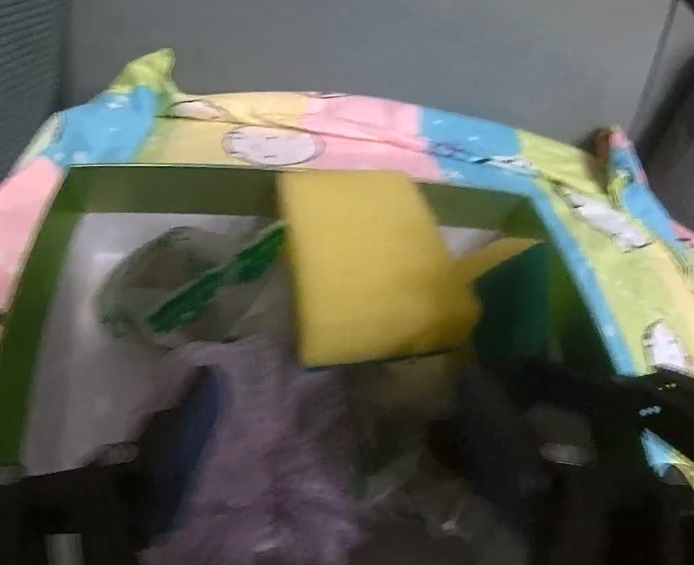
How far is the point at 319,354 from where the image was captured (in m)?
0.136

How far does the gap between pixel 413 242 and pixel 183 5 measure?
322mm

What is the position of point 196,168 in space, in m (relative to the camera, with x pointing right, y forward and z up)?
(-0.074, 0.187, 0.055)

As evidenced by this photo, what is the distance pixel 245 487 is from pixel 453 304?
0.326ft

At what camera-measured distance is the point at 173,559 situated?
0.401 feet

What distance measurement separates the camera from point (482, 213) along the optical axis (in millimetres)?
242

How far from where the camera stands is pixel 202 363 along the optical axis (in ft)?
0.428

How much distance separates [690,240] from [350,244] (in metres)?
0.535

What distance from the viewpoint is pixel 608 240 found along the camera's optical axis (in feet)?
1.184

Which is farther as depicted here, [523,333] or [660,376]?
[523,333]

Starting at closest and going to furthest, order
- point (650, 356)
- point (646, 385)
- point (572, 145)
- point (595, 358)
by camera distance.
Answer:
point (646, 385), point (595, 358), point (650, 356), point (572, 145)

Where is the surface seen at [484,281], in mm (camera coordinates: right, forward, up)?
(58, 170, 0)

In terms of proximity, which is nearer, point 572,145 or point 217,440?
point 217,440

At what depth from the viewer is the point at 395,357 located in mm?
148

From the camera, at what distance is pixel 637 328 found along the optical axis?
0.969 ft

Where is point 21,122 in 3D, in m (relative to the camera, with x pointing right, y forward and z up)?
(-0.241, 0.219, 0.114)

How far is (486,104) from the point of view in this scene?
41.9 centimetres

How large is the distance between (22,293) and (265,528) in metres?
0.132

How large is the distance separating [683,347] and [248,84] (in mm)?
499

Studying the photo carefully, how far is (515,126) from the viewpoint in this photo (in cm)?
44.2

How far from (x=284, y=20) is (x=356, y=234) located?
0.287 metres

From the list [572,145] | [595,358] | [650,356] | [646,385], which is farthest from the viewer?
[572,145]

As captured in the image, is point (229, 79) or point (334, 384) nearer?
point (334, 384)
